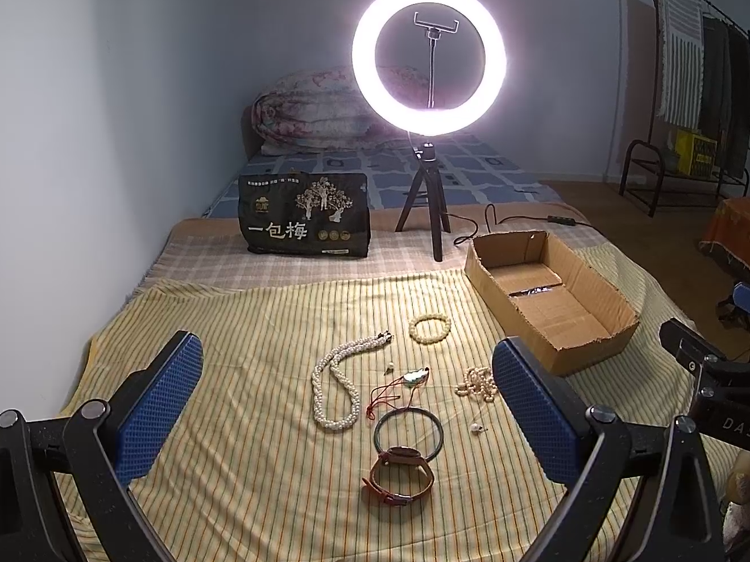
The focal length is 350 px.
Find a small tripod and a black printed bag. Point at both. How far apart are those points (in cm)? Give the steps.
Small tripod: at (429, 174), depth ≈ 60.0 cm
Black printed bag: at (287, 213), depth ≈ 61.8 cm
Offset across the image ≈ 26.0 cm
Depth offset = 61.8 − 60.0 = 1.8 cm
Distance = √(offset across the image² + depth offset²) = √(26.0² + 1.8²) = 26.1 cm
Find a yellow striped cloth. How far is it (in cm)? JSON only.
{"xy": [256, 498], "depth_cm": 25.8}
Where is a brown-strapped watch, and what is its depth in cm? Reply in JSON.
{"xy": [401, 456], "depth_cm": 27.8}
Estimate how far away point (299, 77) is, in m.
1.229
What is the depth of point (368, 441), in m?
0.315
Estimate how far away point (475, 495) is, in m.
0.243
